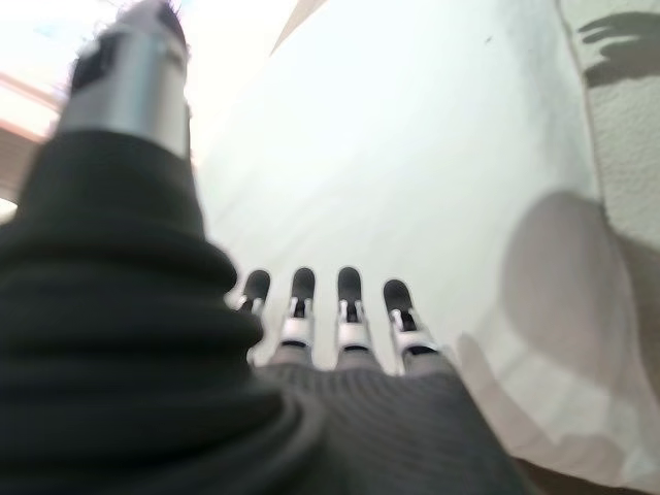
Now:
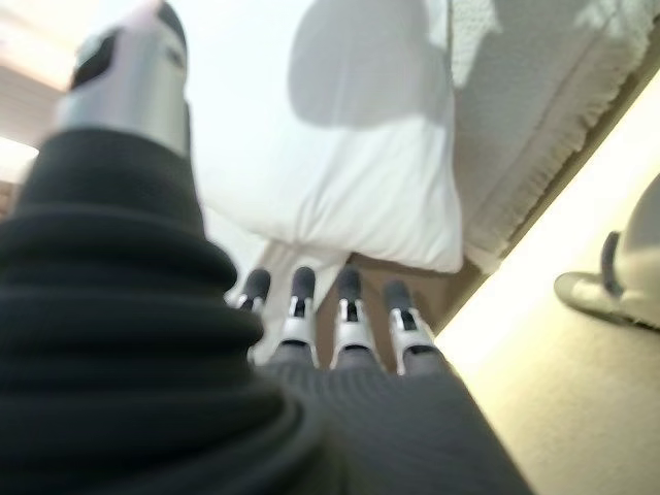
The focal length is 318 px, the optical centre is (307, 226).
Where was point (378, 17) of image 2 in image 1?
[506, 200]
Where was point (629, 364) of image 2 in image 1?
out of view
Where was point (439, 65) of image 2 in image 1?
[594, 247]
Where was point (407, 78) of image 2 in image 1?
[557, 266]
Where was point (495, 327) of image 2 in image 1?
out of view
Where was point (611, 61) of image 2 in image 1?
out of view
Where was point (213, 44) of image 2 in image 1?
[318, 212]
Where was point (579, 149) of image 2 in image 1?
out of view
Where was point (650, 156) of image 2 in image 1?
out of view
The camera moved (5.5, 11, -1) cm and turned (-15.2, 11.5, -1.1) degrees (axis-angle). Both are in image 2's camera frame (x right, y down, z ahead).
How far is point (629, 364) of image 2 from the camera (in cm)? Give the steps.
In image 1: out of view, so can't triangulate
Depth by eye ≈ 46.2 cm
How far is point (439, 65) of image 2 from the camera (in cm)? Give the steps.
In image 1: (594, 247)
Lens distortion: too large to triangulate
Depth by eye ≈ 34.6 cm
